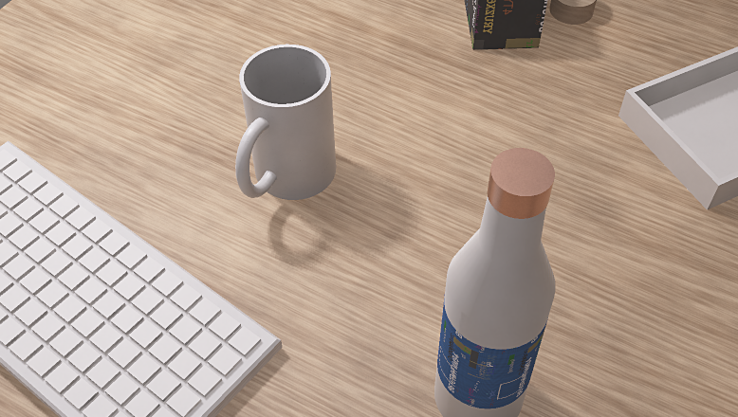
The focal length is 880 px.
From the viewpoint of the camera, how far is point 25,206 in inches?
26.52

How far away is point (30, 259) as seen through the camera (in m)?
0.65

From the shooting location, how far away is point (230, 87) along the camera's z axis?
2.547 ft

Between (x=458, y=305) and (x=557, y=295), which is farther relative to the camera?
(x=557, y=295)

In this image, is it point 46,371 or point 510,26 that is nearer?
point 46,371

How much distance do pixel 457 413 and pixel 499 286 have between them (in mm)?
142

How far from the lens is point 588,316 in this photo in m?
0.63

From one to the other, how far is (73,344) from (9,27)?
14.81 inches

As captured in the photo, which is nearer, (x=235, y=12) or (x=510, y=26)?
(x=510, y=26)

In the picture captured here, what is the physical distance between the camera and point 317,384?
597 millimetres

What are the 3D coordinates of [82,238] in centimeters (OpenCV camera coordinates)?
(-21.3, 2.2, 65.4)

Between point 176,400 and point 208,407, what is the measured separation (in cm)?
2.1

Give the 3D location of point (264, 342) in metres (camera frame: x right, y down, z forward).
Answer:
(-0.072, 0.092, 0.602)

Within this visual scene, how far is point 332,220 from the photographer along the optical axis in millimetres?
684

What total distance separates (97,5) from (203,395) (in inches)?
17.57

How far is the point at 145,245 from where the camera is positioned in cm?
65.3

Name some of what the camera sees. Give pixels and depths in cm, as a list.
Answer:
- keyboard [101, 311]: 61.5 cm
- bottle [497, 299]: 45.6 cm
- cylinder [573, 1]: 81.3 cm
- mug [286, 130]: 63.3 cm

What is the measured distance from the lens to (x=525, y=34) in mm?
791
